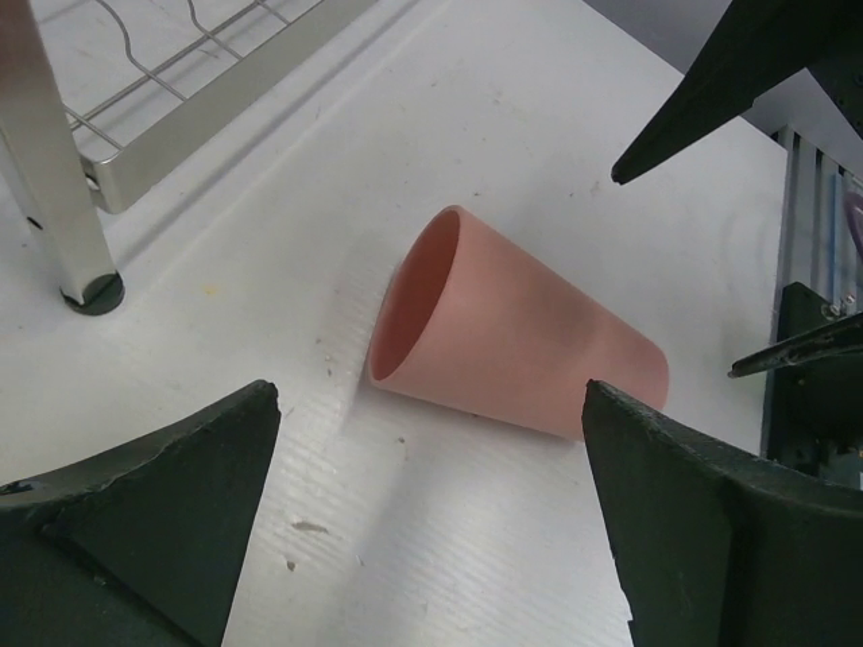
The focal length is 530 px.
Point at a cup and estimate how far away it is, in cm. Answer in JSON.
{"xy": [483, 333], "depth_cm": 20.6}
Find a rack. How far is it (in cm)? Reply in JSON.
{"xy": [51, 138], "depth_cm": 15.1}
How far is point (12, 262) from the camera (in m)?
0.222
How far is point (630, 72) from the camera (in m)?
0.450
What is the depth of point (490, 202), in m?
0.334
